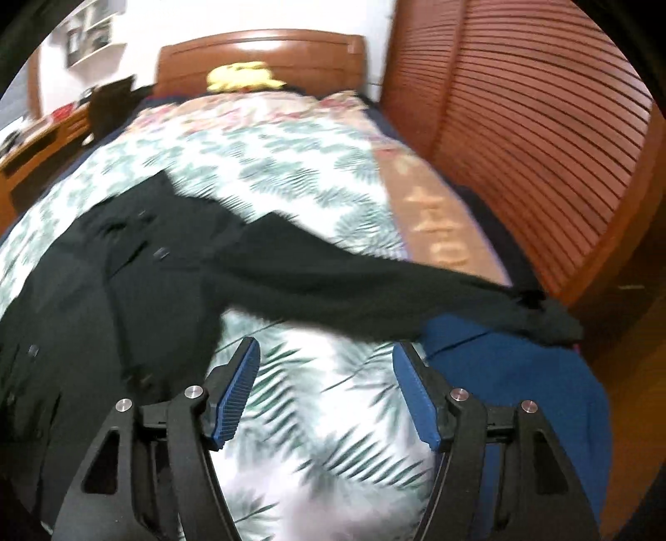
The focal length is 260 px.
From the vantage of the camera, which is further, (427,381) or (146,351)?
(146,351)

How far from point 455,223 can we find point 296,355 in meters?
0.317

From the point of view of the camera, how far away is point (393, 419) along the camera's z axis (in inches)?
7.79

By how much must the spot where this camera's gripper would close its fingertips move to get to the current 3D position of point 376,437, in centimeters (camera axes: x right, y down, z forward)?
(4.3, 10.3, 5.9)

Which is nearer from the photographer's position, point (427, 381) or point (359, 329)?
point (427, 381)

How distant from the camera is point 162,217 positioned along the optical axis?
372mm

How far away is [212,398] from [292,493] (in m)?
0.164

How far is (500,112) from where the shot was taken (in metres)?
0.401

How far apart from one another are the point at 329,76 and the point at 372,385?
173.2 cm

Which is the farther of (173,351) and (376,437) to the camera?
(173,351)

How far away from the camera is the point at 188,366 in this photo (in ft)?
0.709

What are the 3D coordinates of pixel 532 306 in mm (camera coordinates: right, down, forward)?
(272, 39, 255)

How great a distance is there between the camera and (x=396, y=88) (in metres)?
0.987

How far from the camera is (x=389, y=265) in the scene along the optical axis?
30.5 cm

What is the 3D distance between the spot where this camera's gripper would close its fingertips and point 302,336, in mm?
150

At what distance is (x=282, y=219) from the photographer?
0.321m

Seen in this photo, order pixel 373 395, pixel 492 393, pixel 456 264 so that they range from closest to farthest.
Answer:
pixel 492 393 < pixel 373 395 < pixel 456 264

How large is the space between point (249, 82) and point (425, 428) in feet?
5.375

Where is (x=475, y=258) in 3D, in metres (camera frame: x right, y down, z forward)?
(0.221, -0.027, 0.330)

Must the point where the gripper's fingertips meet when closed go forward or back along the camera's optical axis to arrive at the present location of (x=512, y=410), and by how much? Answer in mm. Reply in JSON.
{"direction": "back", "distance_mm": 67}

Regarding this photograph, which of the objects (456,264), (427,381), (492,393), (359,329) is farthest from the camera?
(456,264)

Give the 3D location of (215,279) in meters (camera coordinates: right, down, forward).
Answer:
(-0.131, 0.003, 0.285)

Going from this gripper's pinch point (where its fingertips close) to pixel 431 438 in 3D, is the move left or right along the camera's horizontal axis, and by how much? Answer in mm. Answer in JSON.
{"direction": "right", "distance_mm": 31}

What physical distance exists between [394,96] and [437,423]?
138.9 cm

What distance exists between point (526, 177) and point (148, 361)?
0.678m

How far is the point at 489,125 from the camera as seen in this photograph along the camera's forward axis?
453 mm

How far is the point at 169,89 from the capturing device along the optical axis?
3.740 ft
